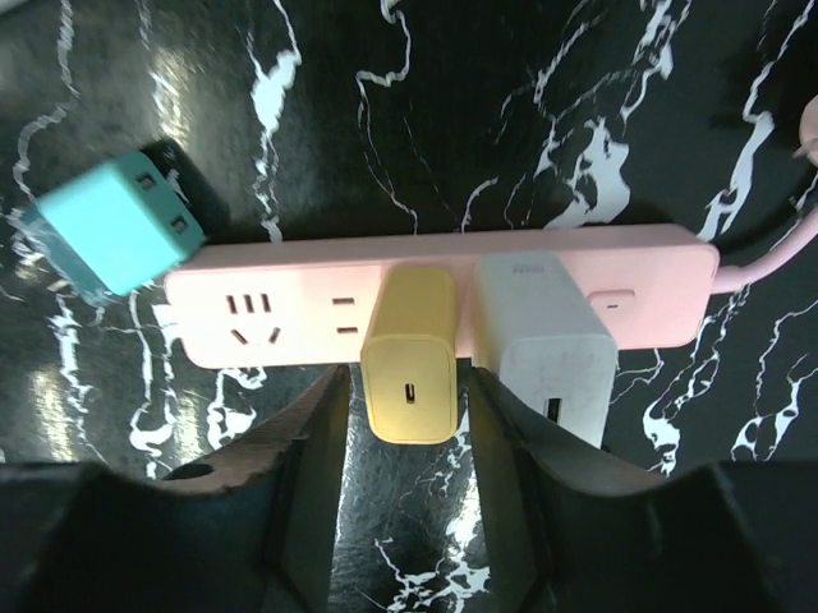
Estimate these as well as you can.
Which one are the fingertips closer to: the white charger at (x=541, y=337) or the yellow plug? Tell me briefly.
The yellow plug.
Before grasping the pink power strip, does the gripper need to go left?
yes
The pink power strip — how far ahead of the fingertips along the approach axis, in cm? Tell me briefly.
Looks like 4.0 cm.
